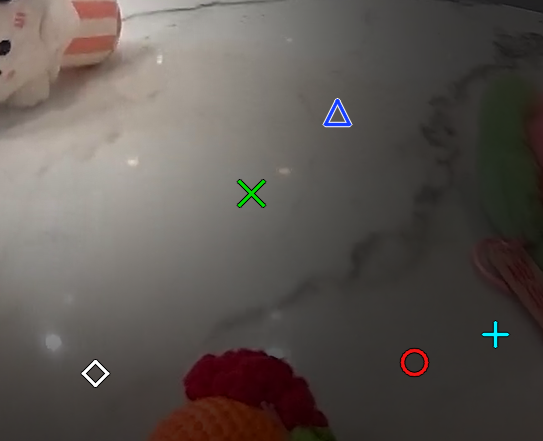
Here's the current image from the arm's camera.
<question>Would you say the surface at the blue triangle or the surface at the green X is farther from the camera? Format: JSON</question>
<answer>{"result": "surface at the blue triangle"}</answer>
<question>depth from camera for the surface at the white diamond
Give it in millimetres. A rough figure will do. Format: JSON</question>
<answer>{"result_mm": 187}</answer>
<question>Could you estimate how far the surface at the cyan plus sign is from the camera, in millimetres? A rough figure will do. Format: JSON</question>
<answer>{"result_mm": 208}</answer>
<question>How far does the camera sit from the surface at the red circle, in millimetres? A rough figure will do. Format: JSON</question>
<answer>{"result_mm": 197}</answer>
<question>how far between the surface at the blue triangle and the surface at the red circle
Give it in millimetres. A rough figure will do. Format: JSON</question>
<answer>{"result_mm": 148}</answer>
